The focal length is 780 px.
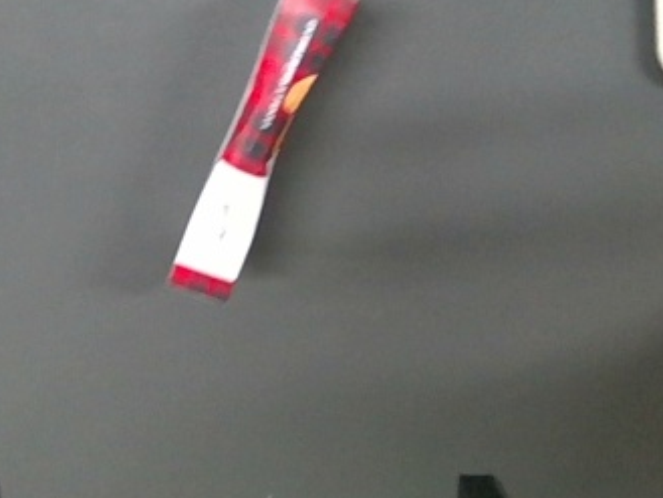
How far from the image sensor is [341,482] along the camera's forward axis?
2.048ft

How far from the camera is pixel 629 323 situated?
1.940 ft

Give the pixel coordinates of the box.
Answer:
[262, 132]

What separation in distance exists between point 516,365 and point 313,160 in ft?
0.733

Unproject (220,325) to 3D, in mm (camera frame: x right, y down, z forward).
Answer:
(-81, 55, 565)

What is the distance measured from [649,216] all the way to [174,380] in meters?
0.361

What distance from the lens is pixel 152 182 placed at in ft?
1.719

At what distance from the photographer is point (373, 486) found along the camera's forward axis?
62.8 cm

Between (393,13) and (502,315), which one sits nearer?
(393,13)

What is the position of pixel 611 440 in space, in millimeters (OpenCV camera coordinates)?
(218, 149, 627)

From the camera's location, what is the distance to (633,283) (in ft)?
1.901

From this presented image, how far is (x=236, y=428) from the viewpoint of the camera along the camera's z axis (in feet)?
1.965

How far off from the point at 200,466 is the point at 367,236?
227mm

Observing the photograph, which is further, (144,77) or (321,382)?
(321,382)

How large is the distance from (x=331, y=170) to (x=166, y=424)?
23.4 cm

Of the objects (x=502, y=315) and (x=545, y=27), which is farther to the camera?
(x=502, y=315)

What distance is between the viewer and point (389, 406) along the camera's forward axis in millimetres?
602

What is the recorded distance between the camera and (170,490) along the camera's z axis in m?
0.616
